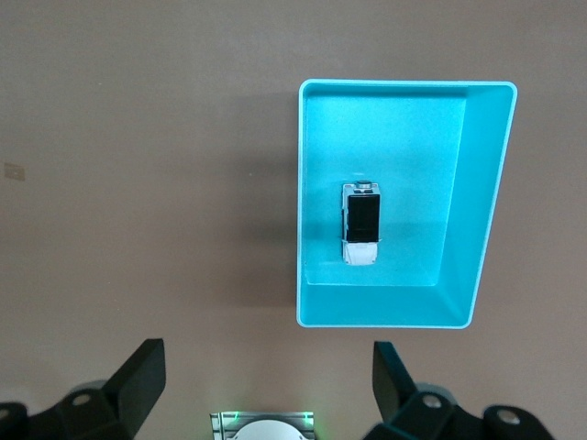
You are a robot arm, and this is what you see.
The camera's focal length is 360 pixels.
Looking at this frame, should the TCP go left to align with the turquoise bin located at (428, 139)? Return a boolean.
false
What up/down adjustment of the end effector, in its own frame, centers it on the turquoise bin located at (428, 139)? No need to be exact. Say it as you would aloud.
up by fourteen centimetres
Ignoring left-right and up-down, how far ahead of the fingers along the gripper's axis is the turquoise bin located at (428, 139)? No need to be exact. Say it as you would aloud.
thirty-five centimetres
